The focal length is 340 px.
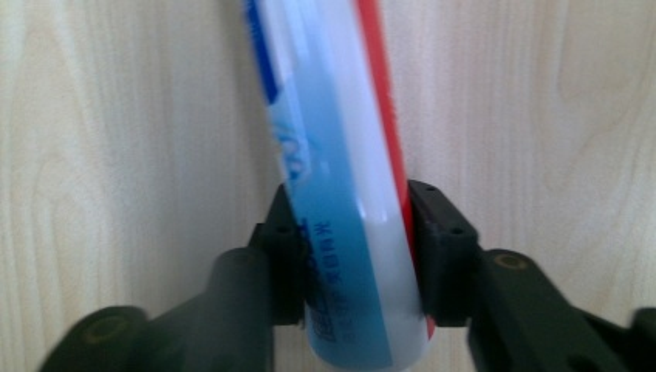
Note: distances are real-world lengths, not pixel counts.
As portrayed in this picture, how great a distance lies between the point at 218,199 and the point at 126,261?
39 mm

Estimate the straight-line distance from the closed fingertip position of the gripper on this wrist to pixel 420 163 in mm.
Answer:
26

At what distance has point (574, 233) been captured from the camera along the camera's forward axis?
12.0 cm

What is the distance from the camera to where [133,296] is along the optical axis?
117 mm

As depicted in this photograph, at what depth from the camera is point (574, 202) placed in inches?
4.65

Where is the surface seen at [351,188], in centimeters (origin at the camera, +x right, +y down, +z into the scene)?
(0.5, 0.1, 7.3)

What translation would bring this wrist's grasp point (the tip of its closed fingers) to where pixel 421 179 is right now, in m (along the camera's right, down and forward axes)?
(0.023, -0.009, 0.002)

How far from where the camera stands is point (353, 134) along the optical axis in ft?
0.236

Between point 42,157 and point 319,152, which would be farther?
point 42,157

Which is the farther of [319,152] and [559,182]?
[559,182]

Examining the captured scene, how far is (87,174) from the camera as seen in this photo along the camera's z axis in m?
0.109

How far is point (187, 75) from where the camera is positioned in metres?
0.105

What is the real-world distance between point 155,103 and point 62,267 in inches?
2.58

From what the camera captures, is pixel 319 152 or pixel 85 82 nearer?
pixel 319 152

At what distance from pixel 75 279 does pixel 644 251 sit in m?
0.203

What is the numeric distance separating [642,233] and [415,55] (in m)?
0.105

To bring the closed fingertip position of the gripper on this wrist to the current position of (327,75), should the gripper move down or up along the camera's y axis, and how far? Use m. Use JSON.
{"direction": "up", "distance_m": 0.029}

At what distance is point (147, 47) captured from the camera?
0.337ft

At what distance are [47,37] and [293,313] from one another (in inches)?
4.30

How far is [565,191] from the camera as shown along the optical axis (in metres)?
0.117

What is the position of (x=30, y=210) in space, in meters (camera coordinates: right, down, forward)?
(-0.098, 0.008, 0.110)

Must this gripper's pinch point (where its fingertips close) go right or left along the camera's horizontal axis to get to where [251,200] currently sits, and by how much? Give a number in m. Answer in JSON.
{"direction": "left", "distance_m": 0.034}

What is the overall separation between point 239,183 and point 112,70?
52 mm

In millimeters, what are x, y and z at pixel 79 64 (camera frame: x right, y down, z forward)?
(-76, -37, 103)

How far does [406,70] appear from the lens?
10.8 centimetres
